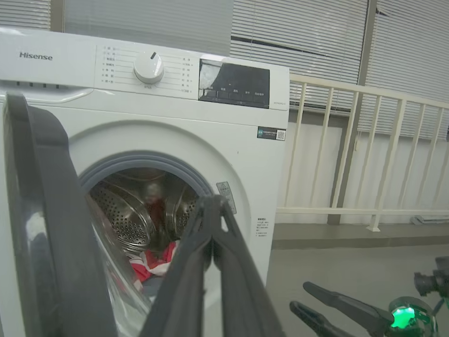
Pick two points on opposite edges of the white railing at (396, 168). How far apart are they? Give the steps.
Physical size ≈ 88.3 cm
Edges: (389, 215), (409, 95)
Apparent size = √((409 − 389)² + (215 − 95)²) = 122 px
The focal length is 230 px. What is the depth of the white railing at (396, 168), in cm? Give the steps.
Distance from the camera = focal length × physical size / apparent size = 230 × 88.3 / 122 = 166.5 cm
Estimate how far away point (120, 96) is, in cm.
42.8
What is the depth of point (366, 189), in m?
1.730
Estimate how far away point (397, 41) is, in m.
1.575
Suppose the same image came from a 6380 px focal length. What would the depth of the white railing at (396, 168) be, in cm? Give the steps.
Distance from the camera = focal length × physical size / apparent size = 6380 × 88.3 / 122 = 4617.7 cm
